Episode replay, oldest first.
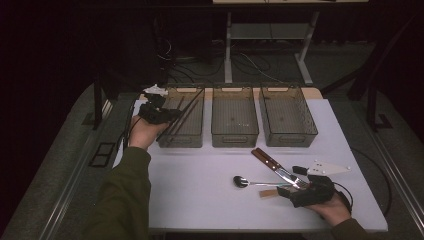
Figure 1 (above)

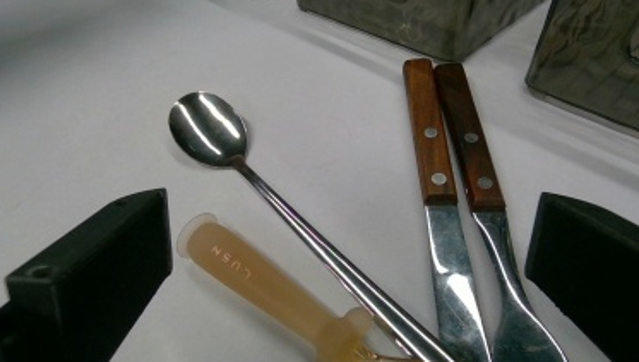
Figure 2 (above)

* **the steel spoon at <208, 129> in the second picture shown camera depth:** 7.5 in
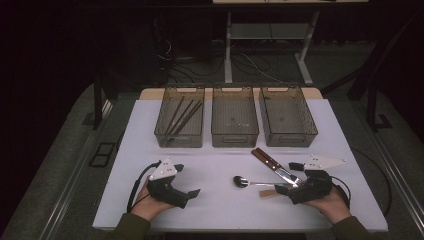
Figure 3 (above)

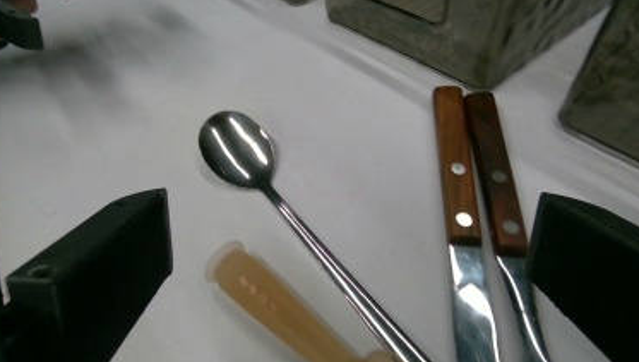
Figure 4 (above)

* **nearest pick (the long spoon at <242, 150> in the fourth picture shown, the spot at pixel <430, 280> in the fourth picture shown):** the spot at pixel <430, 280> in the fourth picture shown
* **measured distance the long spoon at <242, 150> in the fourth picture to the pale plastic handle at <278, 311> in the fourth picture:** 3.6 in
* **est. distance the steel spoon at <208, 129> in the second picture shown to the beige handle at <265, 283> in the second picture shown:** 3.7 in
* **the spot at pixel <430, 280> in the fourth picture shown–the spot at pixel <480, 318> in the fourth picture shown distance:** 0.9 in
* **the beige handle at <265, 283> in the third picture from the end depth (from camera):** 5.1 in
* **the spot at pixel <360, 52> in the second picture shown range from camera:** 9.5 in
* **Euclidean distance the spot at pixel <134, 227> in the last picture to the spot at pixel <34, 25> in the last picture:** 8.2 in
